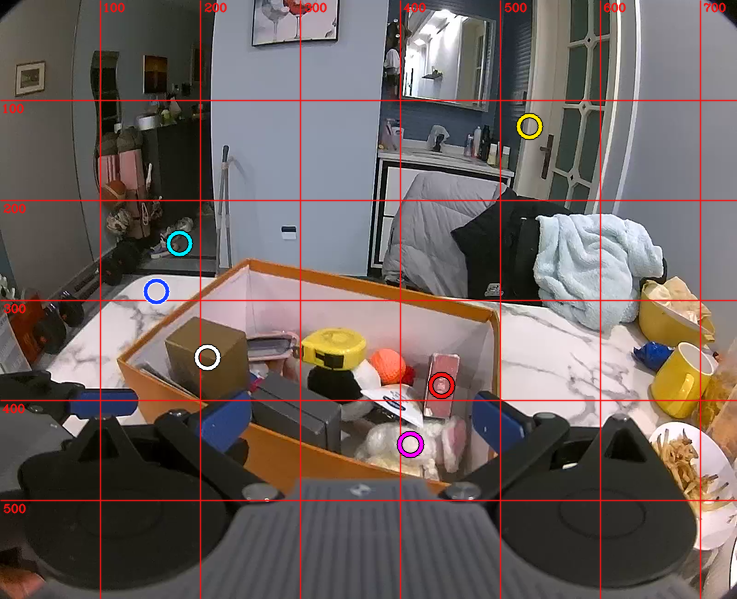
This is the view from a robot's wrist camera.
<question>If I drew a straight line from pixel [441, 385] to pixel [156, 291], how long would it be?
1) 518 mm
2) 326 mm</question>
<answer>1)</answer>
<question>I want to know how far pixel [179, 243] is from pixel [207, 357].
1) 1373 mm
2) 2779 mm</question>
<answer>2)</answer>
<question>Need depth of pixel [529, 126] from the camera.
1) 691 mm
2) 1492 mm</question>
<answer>2)</answer>
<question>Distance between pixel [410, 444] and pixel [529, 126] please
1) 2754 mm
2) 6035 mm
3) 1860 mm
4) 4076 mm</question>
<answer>3)</answer>
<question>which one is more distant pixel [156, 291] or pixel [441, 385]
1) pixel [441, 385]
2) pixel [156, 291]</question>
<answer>2)</answer>
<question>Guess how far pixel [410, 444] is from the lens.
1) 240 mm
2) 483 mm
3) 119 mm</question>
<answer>1)</answer>
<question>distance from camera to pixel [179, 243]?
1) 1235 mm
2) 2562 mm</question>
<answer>2)</answer>
